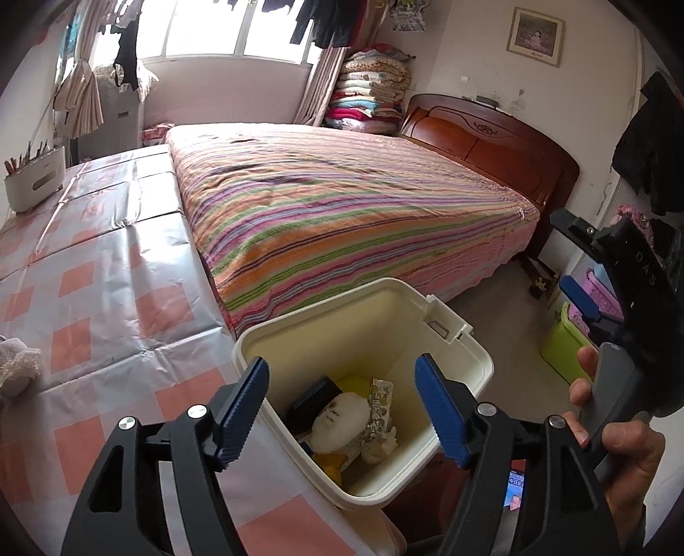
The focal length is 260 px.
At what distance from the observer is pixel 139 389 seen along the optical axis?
0.479 ft

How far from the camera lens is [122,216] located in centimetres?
31.1

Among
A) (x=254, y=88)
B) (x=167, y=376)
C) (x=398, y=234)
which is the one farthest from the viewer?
(x=254, y=88)

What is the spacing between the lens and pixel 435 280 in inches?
28.17

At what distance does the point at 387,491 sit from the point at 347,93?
117.02 inches

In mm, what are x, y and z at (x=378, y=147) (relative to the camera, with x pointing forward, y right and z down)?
(1270, 196, -776)

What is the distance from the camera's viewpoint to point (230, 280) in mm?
299

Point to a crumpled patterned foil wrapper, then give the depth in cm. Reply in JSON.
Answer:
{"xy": [381, 402], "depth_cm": 33.8}

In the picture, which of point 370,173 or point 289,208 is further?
point 370,173

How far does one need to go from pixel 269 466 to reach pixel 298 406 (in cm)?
18.7

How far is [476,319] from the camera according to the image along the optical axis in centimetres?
111.6

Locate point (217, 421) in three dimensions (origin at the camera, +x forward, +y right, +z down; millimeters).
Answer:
(67, -38, 40)

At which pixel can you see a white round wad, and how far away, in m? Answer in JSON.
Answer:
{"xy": [340, 421], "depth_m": 0.297}

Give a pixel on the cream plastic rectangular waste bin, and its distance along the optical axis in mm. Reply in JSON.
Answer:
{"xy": [453, 368], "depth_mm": 280}

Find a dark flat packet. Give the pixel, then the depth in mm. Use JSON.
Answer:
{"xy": [314, 396], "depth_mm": 327}

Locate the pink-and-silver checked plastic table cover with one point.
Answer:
(107,278)

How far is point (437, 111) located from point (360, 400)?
255.9 cm

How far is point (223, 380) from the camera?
176mm

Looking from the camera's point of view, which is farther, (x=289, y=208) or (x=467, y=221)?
(x=467, y=221)

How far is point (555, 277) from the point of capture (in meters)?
1.466

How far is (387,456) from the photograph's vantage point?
0.950 feet

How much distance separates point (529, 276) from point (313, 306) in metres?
2.018
